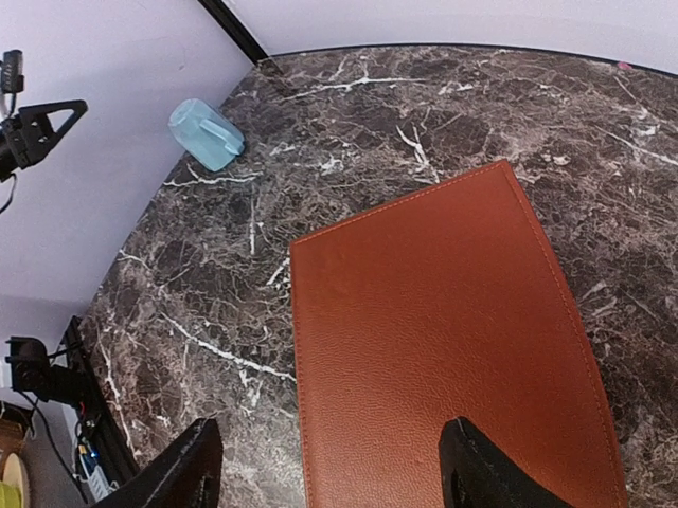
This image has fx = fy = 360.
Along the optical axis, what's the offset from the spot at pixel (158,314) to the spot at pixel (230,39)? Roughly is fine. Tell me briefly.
Around 23 centimeters deeper.
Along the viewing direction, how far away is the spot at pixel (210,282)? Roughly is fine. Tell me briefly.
45 centimeters from the camera.
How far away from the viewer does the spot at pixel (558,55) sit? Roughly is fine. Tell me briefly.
It's about 33 centimeters away.
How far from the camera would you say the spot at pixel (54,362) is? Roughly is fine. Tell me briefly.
Maybe 59 centimeters.
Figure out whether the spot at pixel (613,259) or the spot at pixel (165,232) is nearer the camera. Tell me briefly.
Pretty sure it's the spot at pixel (613,259).
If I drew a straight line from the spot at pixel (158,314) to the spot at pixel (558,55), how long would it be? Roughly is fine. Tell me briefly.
My estimate is 63 centimeters.
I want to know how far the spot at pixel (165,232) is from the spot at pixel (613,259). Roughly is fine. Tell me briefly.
61 centimeters
